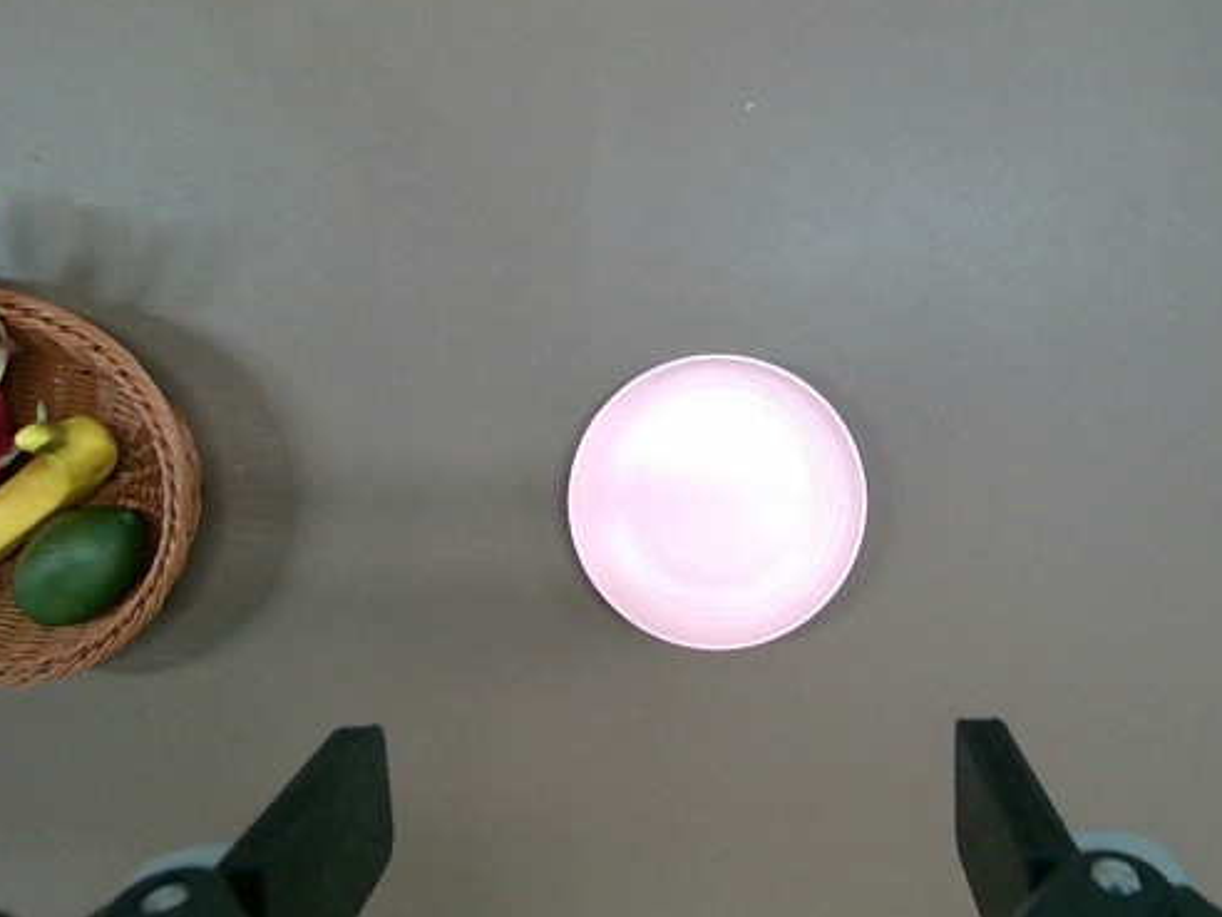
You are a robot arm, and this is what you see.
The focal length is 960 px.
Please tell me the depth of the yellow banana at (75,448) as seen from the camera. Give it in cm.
57.0 centimetres
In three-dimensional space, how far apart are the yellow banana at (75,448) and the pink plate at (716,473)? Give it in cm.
39.1 centimetres
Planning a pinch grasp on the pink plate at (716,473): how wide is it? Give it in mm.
196 millimetres
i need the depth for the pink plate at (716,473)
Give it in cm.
65.1 centimetres
